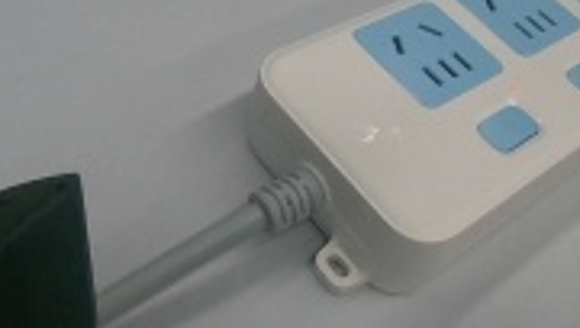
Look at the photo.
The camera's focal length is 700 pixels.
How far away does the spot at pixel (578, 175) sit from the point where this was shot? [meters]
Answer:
Around 0.220 m.
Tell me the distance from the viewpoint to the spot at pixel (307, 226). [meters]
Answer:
About 0.194 m from the camera.
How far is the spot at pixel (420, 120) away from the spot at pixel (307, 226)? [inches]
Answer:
Close to 1.7 in.
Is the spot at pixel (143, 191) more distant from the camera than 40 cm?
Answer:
No.
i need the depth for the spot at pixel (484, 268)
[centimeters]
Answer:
Somewhere near 19.4 cm.
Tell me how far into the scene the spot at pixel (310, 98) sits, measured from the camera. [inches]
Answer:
Somewhere near 7.3 in.
